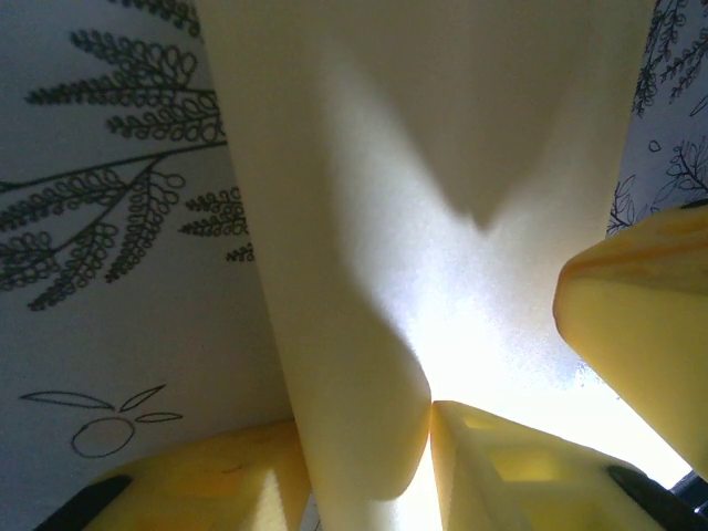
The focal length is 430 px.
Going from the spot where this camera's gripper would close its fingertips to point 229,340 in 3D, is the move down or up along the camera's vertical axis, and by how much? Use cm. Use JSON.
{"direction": "up", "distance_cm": 2.2}

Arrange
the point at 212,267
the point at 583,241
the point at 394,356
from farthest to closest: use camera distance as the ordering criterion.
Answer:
the point at 583,241
the point at 394,356
the point at 212,267

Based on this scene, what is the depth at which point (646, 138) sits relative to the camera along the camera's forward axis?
4.07 inches

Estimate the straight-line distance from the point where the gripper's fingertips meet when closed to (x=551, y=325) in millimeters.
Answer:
55

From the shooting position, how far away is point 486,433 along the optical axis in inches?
2.96

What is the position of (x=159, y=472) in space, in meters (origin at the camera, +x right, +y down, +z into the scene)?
(-0.031, 0.032, 0.066)

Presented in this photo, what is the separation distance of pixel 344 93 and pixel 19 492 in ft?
0.254

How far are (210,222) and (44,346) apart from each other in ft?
0.092

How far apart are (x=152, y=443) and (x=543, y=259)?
0.089 metres

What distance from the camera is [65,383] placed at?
0.062 meters

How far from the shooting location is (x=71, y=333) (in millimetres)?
59

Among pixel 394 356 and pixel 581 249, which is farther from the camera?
pixel 581 249

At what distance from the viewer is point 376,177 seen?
0.225 feet

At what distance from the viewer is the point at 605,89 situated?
8.8cm

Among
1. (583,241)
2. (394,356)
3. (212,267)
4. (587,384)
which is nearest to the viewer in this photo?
(212,267)

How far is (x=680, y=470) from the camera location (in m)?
0.247

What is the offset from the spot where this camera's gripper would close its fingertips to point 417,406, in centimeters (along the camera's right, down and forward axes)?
(1.1, -0.4, 0.0)

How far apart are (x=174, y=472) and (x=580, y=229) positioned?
0.099 metres

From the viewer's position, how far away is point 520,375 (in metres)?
0.114

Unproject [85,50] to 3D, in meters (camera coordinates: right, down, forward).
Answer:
(-0.030, -0.024, 0.047)

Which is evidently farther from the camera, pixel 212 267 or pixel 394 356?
pixel 394 356

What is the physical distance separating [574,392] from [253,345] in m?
0.108

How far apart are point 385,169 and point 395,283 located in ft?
0.070

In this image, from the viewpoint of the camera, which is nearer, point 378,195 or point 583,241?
point 378,195

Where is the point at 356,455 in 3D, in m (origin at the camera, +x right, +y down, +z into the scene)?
(0.000, 0.039, 0.089)

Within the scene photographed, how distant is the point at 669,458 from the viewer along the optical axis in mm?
227

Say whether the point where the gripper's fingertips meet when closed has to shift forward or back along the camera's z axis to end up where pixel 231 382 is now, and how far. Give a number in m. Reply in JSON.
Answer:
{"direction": "back", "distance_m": 0.018}
